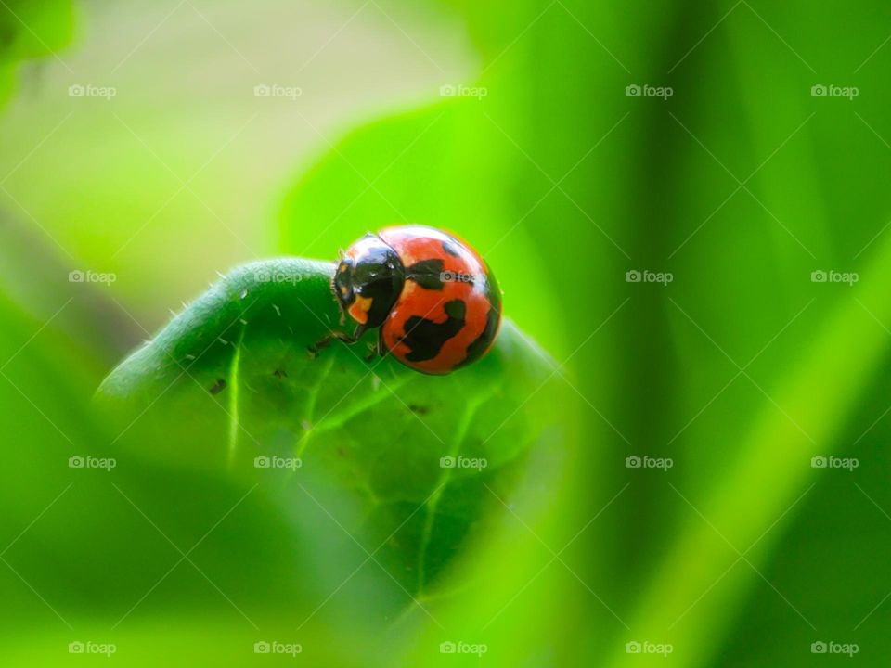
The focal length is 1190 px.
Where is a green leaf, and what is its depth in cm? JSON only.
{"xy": [335, 415], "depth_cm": 3.8}
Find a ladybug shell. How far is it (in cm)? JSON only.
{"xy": [440, 301], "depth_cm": 3.6}
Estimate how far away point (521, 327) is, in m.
0.038
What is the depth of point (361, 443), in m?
0.038
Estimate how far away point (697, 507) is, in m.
0.039
